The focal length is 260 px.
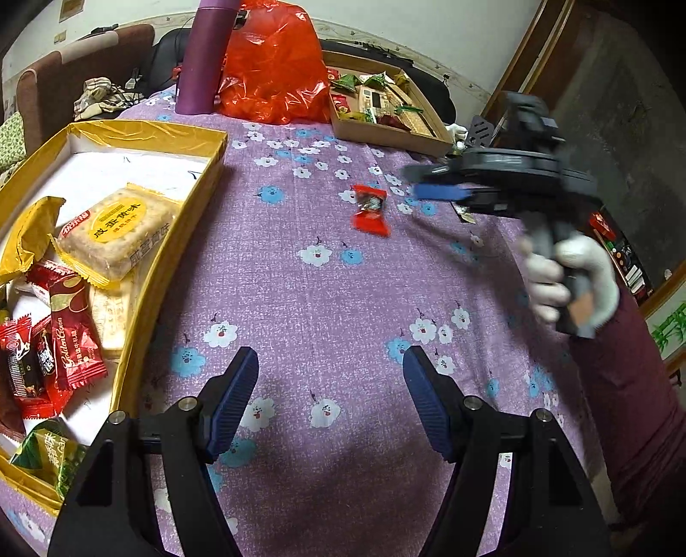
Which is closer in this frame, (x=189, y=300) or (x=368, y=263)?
(x=189, y=300)

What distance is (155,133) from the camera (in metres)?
0.20

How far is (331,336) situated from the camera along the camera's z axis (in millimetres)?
172

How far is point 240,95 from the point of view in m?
0.29

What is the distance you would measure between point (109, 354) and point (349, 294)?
0.554 ft

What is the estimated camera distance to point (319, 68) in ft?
0.99

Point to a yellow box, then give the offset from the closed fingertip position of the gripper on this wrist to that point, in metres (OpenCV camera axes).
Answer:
[180, 223], offset (-0.094, -0.071, 0.013)

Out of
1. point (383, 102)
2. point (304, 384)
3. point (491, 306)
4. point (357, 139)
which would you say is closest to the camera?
point (304, 384)

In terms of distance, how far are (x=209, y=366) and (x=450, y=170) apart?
21.2cm

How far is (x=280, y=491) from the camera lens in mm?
105

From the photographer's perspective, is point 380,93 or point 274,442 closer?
point 274,442

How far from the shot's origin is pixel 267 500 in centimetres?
10.0

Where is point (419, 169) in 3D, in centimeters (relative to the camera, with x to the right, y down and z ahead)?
(7.6, -9.5, 20.2)

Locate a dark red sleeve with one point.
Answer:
(630, 386)

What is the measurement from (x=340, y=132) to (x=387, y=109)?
121mm

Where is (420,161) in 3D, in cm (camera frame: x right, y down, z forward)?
(14.7, -19.4, 38.1)

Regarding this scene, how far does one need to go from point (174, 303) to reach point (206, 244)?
5.4cm

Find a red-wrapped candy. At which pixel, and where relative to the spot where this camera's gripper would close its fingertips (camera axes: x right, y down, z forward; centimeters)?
(369, 209), offset (4.1, -10.9, 13.3)

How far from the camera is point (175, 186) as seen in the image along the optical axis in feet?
0.66

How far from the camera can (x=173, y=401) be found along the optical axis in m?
0.12

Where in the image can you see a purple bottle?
(203,56)

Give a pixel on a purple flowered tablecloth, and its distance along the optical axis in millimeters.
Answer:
[326,300], 187 millimeters

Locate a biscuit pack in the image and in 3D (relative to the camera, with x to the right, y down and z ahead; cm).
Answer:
(113, 234), at (-13.9, -3.0, 12.6)
